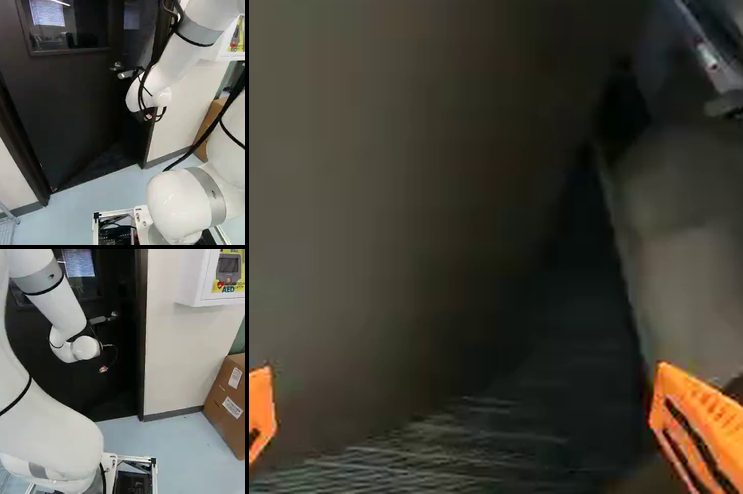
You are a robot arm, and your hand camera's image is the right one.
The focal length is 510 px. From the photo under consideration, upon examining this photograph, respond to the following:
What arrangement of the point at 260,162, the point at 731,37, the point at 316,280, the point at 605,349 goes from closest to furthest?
the point at 260,162 → the point at 316,280 → the point at 731,37 → the point at 605,349

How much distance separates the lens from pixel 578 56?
57.9 centimetres

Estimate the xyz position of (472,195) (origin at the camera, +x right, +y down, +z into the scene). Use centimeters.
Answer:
(-3.2, -6.5, 65.6)

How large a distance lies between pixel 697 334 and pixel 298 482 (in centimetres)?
92.7

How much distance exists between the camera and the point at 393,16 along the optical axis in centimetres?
43.6

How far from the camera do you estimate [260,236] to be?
1.734ft

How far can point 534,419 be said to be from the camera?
1.159 metres

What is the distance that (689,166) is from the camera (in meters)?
1.398

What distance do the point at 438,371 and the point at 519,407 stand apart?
0.278 meters

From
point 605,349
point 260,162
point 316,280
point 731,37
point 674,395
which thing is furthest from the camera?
point 605,349

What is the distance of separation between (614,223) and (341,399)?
1.110m

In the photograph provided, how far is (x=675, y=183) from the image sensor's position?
1.440 meters

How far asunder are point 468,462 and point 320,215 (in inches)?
28.05

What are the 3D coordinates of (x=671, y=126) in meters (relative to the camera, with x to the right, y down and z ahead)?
(0.497, -0.344, 1.510)

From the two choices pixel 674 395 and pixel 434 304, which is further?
pixel 434 304

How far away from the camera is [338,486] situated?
3.105ft

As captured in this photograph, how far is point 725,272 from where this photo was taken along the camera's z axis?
1.182 metres

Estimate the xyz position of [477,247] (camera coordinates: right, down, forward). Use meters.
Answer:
(-0.030, 0.001, 0.744)

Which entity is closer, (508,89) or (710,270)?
(508,89)

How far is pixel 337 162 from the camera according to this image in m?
0.513

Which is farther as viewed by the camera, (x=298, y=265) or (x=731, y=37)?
(x=731, y=37)

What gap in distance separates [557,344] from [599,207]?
650 millimetres

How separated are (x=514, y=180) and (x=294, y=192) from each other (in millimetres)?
288
